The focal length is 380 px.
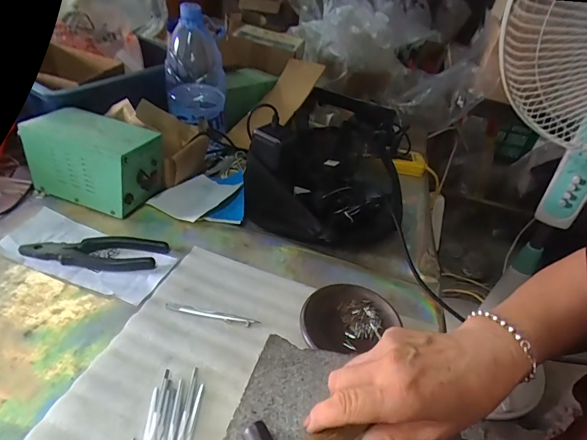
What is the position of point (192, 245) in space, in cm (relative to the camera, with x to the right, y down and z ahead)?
(-13.5, 3.4, 51.6)

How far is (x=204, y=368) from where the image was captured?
1.272 ft

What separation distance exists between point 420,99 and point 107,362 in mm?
805

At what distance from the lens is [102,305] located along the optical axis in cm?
43.1

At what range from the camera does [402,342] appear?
287 mm

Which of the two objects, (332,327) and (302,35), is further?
(302,35)

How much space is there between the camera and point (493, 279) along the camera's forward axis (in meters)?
1.301

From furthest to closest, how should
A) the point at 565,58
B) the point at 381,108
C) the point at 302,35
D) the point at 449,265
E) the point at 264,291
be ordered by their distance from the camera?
the point at 449,265, the point at 302,35, the point at 381,108, the point at 565,58, the point at 264,291

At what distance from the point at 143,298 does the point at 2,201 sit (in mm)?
290

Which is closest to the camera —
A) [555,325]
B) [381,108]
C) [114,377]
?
[555,325]

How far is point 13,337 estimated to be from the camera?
1.276ft

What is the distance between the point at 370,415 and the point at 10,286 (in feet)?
1.371

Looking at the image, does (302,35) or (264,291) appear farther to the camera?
(302,35)

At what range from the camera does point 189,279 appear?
471mm

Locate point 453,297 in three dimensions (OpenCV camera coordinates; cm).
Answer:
(51.3, 24.8, 123.4)

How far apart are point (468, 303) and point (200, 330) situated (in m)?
1.034

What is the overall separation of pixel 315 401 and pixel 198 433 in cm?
11.2

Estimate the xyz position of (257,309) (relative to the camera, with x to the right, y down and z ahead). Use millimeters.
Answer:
(-42, 105, 447)

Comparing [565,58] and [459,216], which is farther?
[459,216]

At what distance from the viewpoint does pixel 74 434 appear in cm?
32.2

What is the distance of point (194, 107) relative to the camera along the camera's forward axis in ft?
2.479

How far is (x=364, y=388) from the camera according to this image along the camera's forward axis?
26.6cm

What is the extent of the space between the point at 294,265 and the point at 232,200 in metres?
0.159
